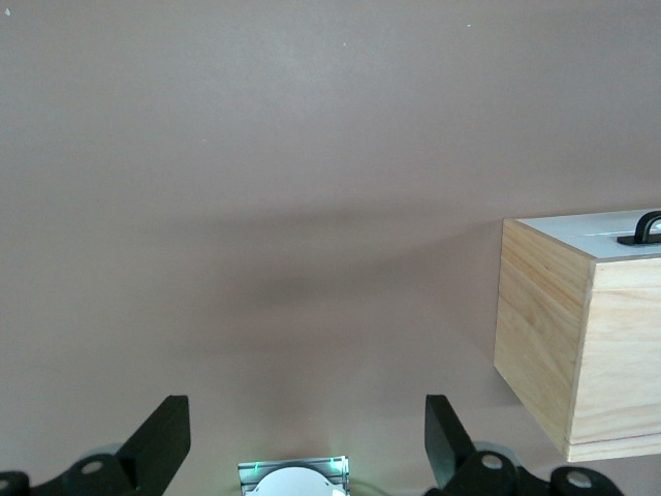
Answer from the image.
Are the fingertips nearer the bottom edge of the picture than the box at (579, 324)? yes
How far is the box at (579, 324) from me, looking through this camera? 17.1 inches
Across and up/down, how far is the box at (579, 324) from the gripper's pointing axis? right 11.0 inches; down 1.6 inches
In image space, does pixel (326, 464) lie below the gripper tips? yes
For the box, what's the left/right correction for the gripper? right 11.0 inches
